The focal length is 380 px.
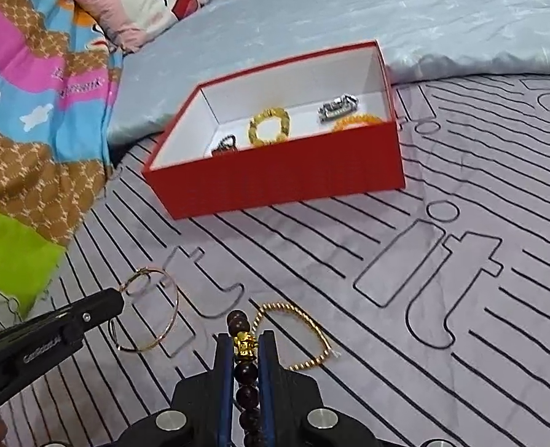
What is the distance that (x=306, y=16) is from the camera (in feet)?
2.045

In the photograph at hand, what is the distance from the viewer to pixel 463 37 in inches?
15.85

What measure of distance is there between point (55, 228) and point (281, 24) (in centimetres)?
51.4

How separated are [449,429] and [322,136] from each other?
0.216 meters

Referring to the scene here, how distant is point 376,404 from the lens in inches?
7.72

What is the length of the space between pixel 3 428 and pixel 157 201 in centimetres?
30.9

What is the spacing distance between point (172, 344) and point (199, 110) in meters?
0.300

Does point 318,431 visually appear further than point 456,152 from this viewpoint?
No

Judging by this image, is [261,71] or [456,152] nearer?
[456,152]

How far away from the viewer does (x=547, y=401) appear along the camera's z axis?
156 mm

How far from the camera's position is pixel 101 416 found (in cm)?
24.3

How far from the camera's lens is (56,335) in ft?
0.466

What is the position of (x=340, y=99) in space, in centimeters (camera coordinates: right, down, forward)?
(7.5, -14.0, 41.3)

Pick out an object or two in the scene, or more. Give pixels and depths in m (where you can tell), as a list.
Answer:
- glossy light-blue cover (460, 5): 0.488 m
- chunky gold bracelet (271, 125)

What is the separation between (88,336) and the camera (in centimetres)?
30.4

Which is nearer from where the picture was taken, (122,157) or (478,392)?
(478,392)

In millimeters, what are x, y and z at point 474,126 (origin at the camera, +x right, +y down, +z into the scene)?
(196, -97, 329)

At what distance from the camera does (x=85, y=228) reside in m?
0.433
